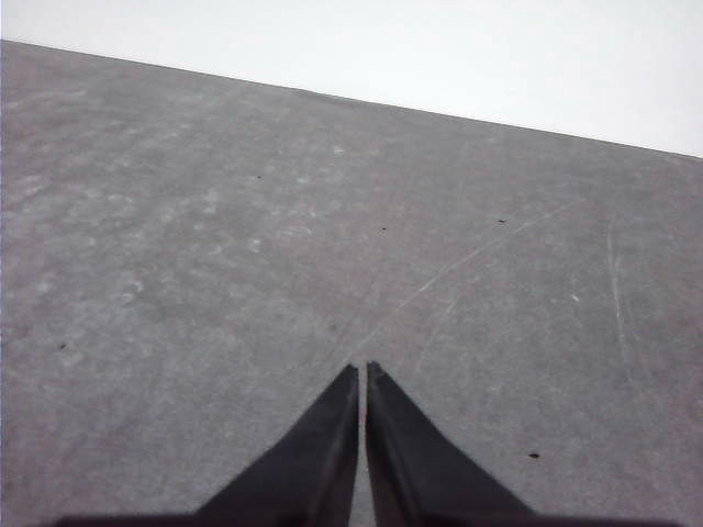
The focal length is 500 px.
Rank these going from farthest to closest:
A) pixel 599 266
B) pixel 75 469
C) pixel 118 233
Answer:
pixel 599 266, pixel 118 233, pixel 75 469

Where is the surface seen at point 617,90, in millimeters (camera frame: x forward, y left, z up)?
(649, -334, 223)

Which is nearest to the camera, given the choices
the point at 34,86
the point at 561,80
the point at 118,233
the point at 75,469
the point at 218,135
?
the point at 75,469

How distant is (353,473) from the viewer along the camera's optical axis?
103mm

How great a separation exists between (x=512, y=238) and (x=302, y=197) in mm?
185

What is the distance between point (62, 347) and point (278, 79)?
53.1 centimetres

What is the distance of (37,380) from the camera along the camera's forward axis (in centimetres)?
24.6

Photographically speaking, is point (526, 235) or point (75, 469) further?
point (526, 235)

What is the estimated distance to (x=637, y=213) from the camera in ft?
1.63

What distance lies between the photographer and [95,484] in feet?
0.68

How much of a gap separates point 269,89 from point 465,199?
0.35m

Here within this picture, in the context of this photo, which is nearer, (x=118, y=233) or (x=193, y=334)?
(x=193, y=334)

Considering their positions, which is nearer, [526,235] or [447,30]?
[526,235]

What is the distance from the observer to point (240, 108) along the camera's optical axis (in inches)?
23.87

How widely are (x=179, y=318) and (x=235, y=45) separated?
517 mm

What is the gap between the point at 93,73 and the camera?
0.64 m

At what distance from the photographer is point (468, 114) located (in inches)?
27.17

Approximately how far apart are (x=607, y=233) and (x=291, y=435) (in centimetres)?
44.0

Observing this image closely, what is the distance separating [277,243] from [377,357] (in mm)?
132

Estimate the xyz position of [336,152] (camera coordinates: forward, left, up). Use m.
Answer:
(0.532, 0.026, 0.118)

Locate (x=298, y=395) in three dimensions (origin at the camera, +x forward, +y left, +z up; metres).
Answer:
(0.258, 0.033, -0.069)

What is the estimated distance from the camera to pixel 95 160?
445 mm

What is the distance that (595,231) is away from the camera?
456mm
